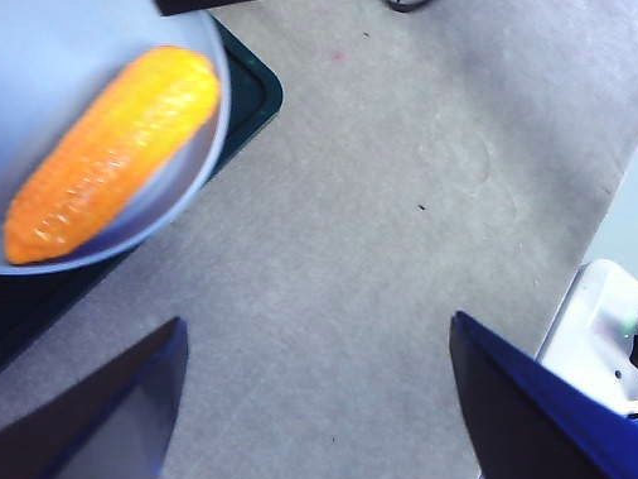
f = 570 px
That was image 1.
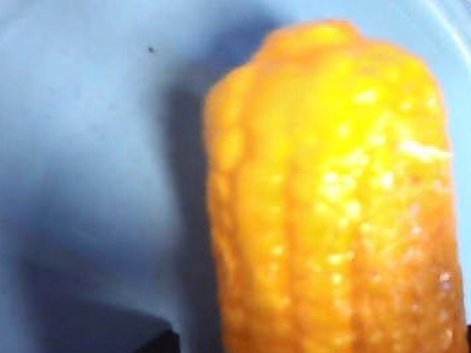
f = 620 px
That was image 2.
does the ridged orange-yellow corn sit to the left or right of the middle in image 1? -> left
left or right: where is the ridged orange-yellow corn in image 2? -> right
